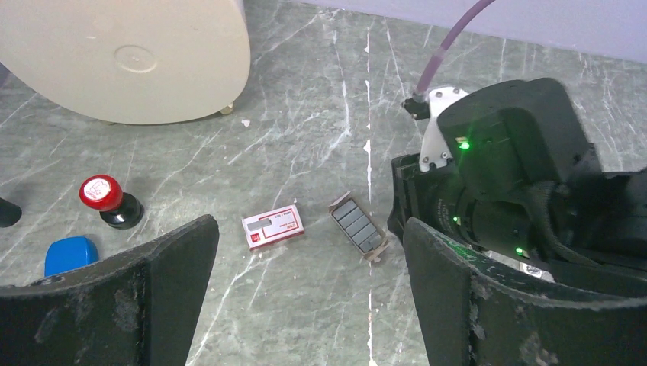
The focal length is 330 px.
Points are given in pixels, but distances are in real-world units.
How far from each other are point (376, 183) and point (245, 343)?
10.19 inches

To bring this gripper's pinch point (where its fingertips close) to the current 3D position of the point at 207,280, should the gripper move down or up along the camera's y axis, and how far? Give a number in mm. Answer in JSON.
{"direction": "down", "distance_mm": 22}

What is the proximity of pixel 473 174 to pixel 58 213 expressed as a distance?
44.2cm

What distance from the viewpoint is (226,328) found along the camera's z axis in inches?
14.16

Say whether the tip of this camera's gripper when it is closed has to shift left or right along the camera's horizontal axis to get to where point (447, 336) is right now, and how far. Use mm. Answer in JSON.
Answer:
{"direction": "right", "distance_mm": 43}

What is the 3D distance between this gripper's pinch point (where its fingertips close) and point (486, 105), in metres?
0.14

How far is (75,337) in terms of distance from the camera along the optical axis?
0.208ft

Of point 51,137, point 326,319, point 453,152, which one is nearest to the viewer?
point 453,152

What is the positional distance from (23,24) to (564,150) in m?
0.41

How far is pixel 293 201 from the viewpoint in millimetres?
432

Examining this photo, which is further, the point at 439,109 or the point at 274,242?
the point at 274,242

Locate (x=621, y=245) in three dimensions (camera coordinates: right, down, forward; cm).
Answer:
(14.7, 3.0, 16.1)

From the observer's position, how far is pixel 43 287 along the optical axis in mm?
69

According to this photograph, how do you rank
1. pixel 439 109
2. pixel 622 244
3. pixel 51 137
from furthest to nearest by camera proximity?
pixel 51 137 → pixel 439 109 → pixel 622 244

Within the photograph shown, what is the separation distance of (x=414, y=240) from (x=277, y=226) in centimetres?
28.3

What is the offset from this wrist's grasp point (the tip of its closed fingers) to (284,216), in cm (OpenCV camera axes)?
(-4.1, 2.1, 25.5)

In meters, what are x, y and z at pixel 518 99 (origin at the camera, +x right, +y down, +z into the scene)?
(0.110, -0.048, 0.183)

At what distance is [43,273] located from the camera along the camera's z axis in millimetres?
354

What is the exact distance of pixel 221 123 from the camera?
0.46m

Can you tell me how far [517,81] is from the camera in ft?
0.67

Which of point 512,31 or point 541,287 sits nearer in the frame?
point 541,287

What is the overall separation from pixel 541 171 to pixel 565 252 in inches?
1.81

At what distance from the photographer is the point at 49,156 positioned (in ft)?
1.33

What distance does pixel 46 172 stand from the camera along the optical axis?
397 mm

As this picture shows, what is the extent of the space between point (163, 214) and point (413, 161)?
299 millimetres

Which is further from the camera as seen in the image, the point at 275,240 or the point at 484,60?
the point at 484,60

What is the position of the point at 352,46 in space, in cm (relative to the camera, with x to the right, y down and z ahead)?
(5.1, -23.6, 56.1)
